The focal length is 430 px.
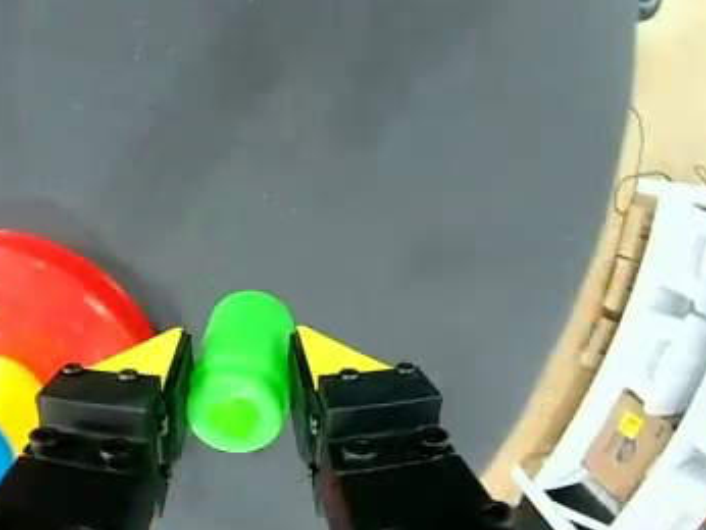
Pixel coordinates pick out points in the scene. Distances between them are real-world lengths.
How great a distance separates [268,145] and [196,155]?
0.034 meters

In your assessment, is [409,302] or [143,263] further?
[409,302]

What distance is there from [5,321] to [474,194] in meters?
0.250

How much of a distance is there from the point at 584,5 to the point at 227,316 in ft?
0.909

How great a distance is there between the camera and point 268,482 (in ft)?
0.825

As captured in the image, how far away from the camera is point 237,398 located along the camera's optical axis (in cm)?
8.8

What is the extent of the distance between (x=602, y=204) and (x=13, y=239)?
34.8 centimetres

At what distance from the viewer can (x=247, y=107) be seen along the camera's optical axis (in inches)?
7.20

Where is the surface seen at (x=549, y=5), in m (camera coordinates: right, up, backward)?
(0.130, 0.145, -0.208)

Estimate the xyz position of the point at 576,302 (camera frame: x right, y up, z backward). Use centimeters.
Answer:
(15.5, -3.3, -27.0)

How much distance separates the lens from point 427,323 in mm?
241

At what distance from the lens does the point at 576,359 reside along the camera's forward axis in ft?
4.437

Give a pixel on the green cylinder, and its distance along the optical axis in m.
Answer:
(241, 394), 0.088 m

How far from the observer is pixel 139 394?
74 mm

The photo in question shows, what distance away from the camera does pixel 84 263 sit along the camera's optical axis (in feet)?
0.595

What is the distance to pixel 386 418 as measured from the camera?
0.269 ft

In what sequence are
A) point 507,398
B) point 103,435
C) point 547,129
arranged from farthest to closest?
point 507,398 > point 547,129 > point 103,435

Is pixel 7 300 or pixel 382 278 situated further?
pixel 382 278
